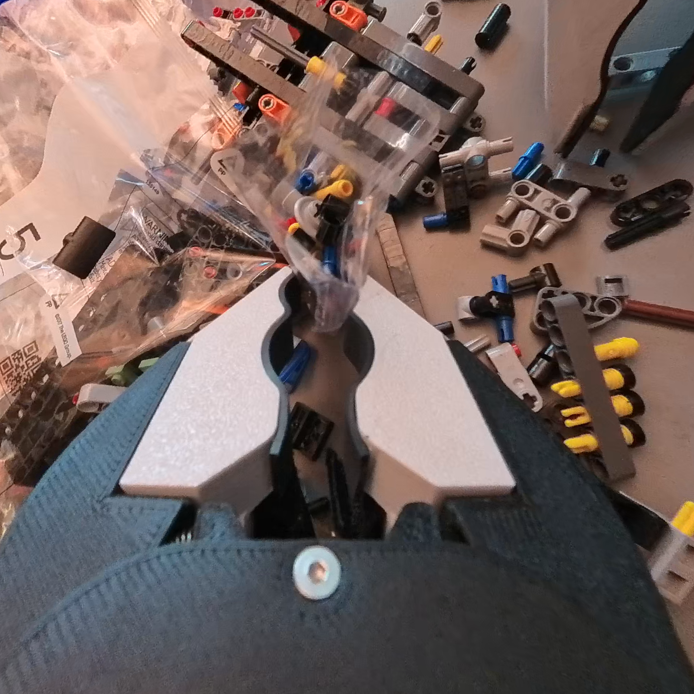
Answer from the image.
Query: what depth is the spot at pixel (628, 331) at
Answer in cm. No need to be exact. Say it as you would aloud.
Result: Thirteen centimetres.
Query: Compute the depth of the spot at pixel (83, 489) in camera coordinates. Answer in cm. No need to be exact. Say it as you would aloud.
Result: Six centimetres.
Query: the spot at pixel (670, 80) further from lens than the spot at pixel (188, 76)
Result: No.
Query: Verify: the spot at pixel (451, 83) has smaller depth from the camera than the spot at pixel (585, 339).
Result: No.
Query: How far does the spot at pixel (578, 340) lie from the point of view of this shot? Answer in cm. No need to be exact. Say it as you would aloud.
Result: Twelve centimetres.
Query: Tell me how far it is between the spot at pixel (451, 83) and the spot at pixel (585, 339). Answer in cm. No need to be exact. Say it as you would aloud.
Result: Eleven centimetres.
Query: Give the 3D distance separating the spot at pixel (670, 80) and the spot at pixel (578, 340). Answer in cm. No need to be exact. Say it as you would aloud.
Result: Eight centimetres.
